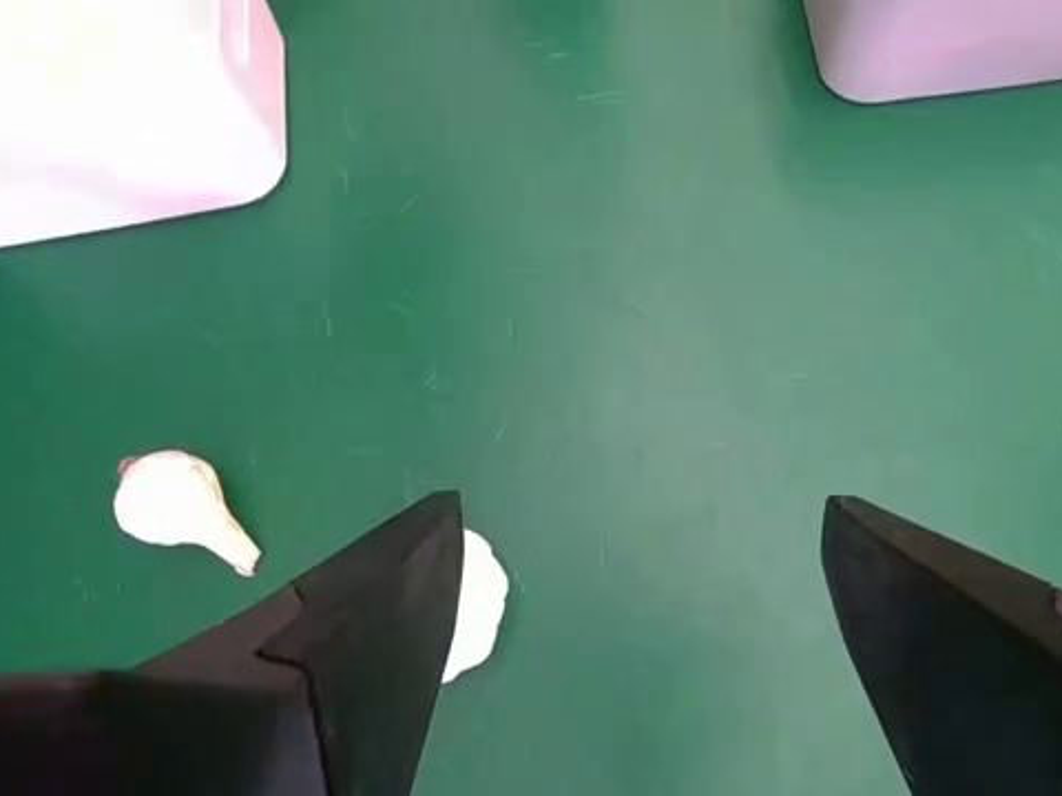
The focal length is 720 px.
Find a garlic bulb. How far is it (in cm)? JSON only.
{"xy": [171, 511], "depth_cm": 29.8}
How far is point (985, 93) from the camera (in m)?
0.361
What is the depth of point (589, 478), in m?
0.319
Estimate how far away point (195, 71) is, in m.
0.304
